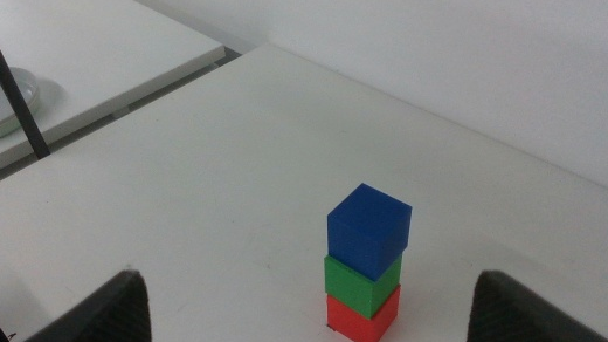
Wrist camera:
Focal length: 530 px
- distance from camera to the spot at pixel x=82, y=303?
1) 10 centimetres
2) 41 centimetres
3) 20 centimetres
- 1) 10 centimetres
- How far away from the viewer does the spot at pixel x=163, y=56 sit?
1) 206 centimetres
2) 449 centimetres
3) 94 centimetres
- 3) 94 centimetres
- Range to the spot at pixel x=123, y=15?
1) 270 centimetres
2) 170 centimetres
3) 68 centimetres
4) 107 centimetres
- 4) 107 centimetres
- When you look at this photo, can you tell me which of the two, the spot at pixel x=509, y=267 or the spot at pixel x=69, y=322, is positioned farther away from the camera that took it?
1) the spot at pixel x=509, y=267
2) the spot at pixel x=69, y=322
- 1) the spot at pixel x=509, y=267
